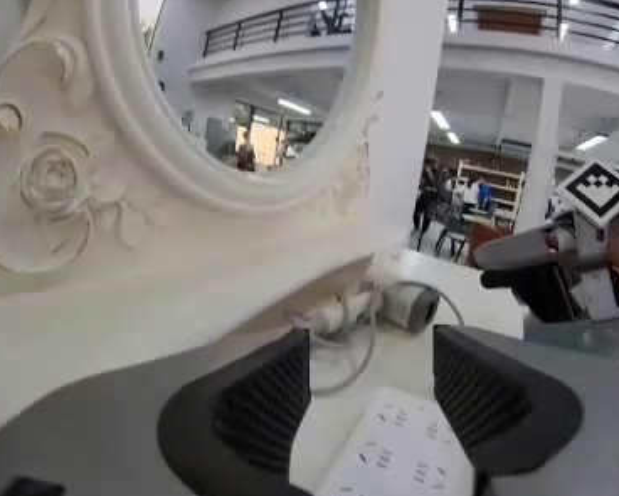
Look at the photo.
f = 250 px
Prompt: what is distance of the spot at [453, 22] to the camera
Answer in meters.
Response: That's 2.130m.

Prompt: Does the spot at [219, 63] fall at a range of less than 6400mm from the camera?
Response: Yes

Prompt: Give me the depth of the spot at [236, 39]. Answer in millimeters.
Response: 3860mm, roughly.

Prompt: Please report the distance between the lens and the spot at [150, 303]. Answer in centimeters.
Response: I'd estimate 22.2cm.

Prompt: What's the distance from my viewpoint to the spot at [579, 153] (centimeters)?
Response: 290.3cm, roughly.

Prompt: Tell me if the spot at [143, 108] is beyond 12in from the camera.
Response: No

